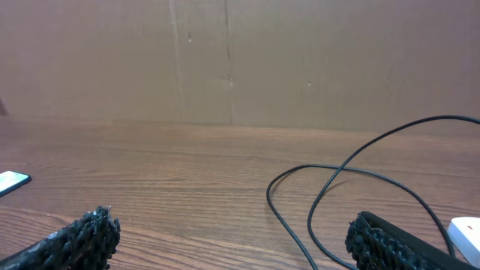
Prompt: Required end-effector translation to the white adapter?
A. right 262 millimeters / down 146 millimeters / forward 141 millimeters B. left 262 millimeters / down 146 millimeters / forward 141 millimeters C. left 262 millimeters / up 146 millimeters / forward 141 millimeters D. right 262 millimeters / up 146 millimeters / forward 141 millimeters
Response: A. right 262 millimeters / down 146 millimeters / forward 141 millimeters

